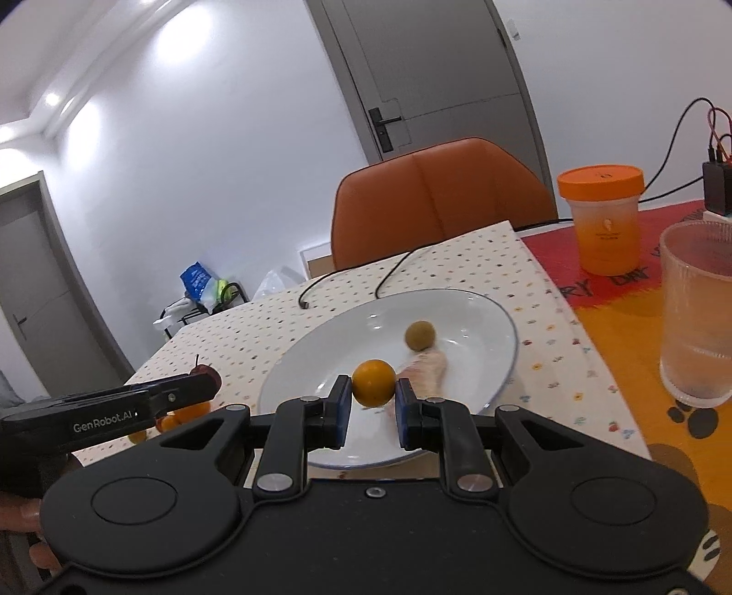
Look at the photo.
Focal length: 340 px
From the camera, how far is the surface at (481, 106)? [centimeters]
143.0 cm.
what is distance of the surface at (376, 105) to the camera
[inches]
58.8 in.
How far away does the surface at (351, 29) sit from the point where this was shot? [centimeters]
131.3 cm.
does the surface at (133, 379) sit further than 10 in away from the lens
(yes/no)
Yes.
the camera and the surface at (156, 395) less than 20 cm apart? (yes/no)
Yes.
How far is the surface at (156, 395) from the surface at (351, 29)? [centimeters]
183.7 cm.
